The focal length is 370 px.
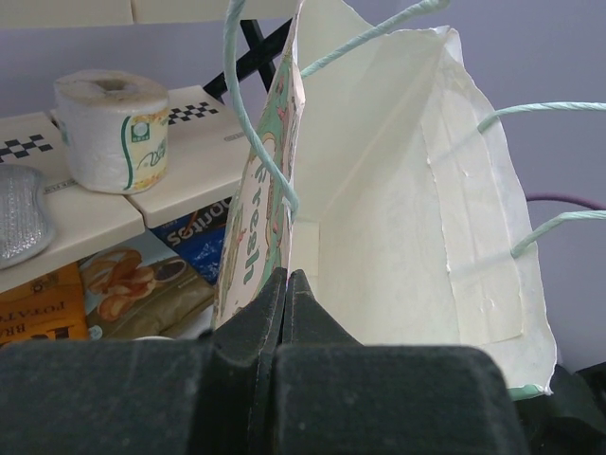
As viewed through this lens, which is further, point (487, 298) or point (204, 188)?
point (204, 188)

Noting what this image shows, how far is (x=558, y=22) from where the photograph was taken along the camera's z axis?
56.5 cm

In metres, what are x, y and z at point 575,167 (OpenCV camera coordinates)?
(0.436, -0.104, 0.592)

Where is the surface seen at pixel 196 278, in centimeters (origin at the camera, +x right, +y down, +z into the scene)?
(-16.0, 6.8, 54.3)

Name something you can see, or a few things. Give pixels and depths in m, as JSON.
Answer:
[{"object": "toilet roll", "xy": [111, 128], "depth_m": 0.342}, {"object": "cream paper bag", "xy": [398, 218], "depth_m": 0.265}]

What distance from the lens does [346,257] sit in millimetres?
313

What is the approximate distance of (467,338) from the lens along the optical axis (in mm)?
186

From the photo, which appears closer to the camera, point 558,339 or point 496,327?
point 496,327

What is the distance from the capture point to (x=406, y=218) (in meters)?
0.256

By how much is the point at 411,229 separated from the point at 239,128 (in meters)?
0.376

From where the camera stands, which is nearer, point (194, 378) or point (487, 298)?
point (194, 378)

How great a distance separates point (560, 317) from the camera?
67.0cm

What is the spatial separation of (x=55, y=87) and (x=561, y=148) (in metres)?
0.704

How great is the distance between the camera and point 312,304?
10.4cm

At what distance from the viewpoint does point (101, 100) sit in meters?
0.337

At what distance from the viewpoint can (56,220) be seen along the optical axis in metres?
0.347

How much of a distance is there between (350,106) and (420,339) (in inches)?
6.34

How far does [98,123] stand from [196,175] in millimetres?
125
